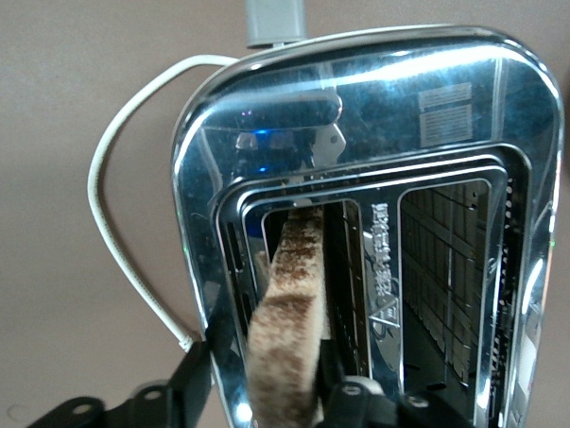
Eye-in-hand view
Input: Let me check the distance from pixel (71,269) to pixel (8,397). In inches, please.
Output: 6.4 in
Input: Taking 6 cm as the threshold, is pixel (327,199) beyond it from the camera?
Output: yes
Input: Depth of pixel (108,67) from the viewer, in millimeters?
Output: 276 mm
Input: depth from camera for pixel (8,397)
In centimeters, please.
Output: 36.2 cm
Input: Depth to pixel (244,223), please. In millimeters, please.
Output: 135 mm
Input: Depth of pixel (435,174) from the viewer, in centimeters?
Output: 13.3 cm
